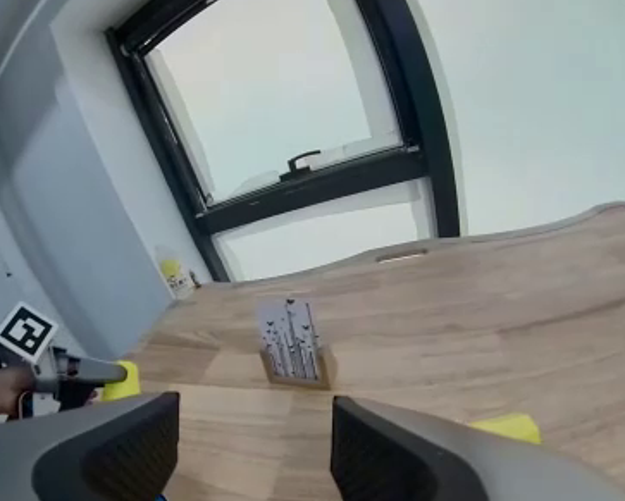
distant one of pixel (x=434, y=274), pixel (x=340, y=252) ... Pixel (x=340, y=252).
pixel (x=340, y=252) to pixel (x=193, y=200) dist ... 617 mm.
camera-to-pixel (x=193, y=200) distance ... 958 mm.
farthest of pixel (x=495, y=238) and pixel (x=124, y=264) ... Pixel (x=124, y=264).
real distance pixel (x=434, y=274) to pixel (x=152, y=176) ... 939 mm.
pixel (x=152, y=176) depth (from camera) ... 824 mm.
estimated depth of pixel (x=350, y=33) ... 712 mm.
